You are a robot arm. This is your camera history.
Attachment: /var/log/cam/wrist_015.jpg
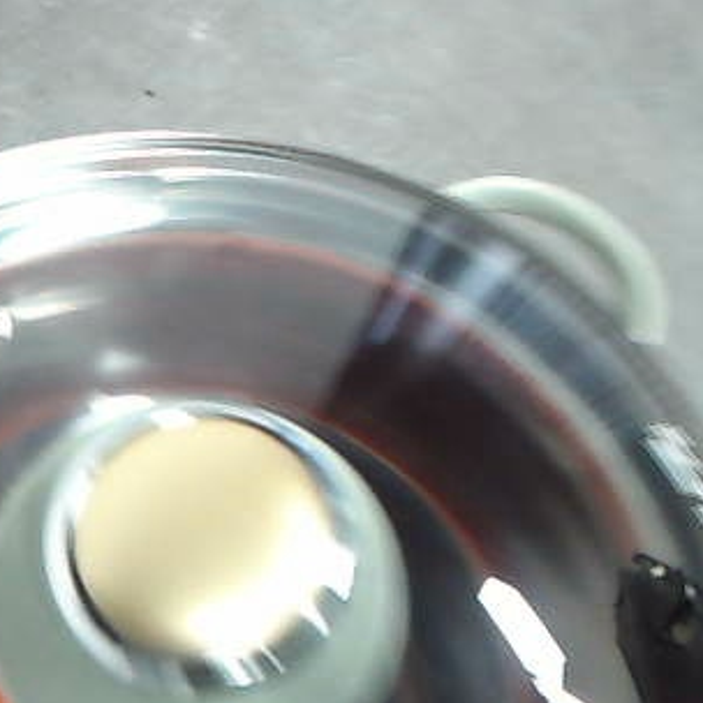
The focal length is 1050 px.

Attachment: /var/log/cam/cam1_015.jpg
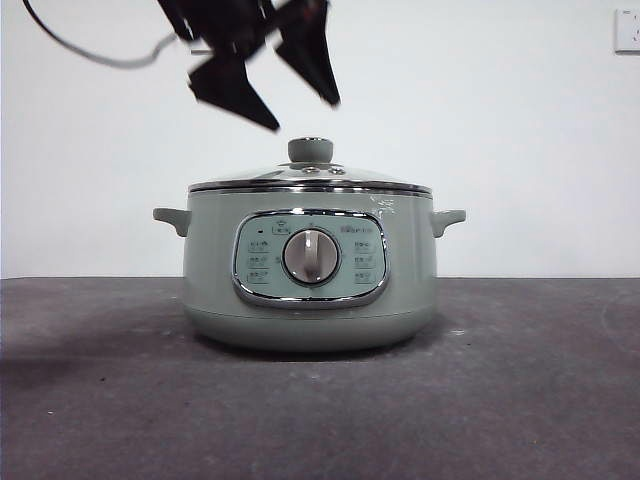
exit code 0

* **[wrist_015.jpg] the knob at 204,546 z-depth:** 160 mm
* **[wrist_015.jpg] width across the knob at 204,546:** 39 mm
